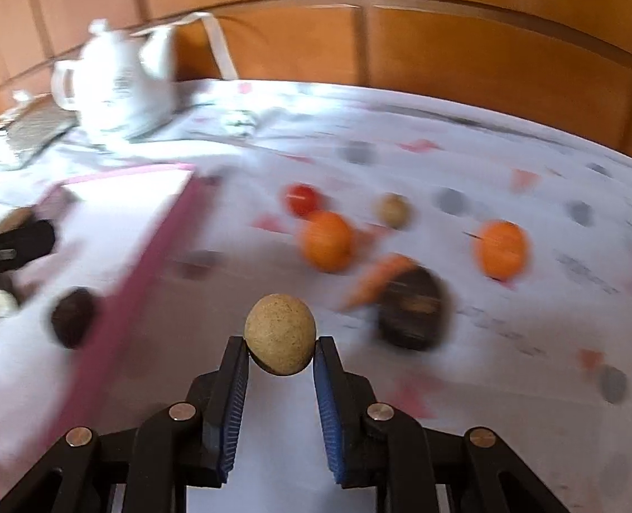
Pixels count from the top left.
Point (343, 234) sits 215 mm from the camera.
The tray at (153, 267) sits 230 mm from the camera.
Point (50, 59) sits 556 mm from the camera.
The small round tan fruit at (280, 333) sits 111 mm from the camera.
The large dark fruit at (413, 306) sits 183 mm from the camera.
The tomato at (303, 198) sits 260 mm from the camera.
